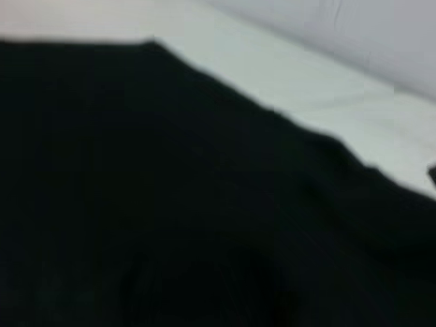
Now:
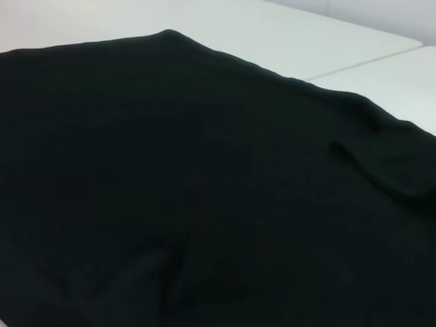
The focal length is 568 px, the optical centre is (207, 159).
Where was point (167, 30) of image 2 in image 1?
[153, 36]
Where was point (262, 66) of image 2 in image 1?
[244, 89]
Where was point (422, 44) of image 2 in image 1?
[394, 88]
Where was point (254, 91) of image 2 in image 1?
[233, 116]
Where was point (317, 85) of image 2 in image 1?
[296, 121]
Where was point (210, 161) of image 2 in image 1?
[184, 185]
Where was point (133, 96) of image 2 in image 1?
[111, 104]
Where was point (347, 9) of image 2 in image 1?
[329, 45]
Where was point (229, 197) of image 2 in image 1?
[201, 227]
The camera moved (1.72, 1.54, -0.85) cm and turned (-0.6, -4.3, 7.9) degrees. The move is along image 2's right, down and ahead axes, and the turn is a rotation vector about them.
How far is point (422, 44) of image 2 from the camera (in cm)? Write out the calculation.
Same point in image 1: (394, 88)
Lens distortion: small
Without the rotation = (394, 88) rotated by (0.6, 4.3, -7.9) degrees = (430, 51)
Parallax in x = 430 - 422 = 8 px, too small to triangulate
Estimated depth ~ 96.0 cm
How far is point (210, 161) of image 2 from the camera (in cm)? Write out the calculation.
Same point in image 1: (184, 185)
Lens distortion: small
Without the rotation = (184, 185) rotated by (0.6, 4.3, -7.9) degrees = (230, 179)
Parallax in x = 230 - 210 = 20 px
Pixels from centre = 230 - 207 = 23 px
Depth = (focal length * move right - pixels from centre * move ahead) / parallax = (568 * 1.72 - 23 * (-0.85)) / 20 = (976.96 - (-19.55)) / 20 = 996.51 / 20 = 49.8 cm
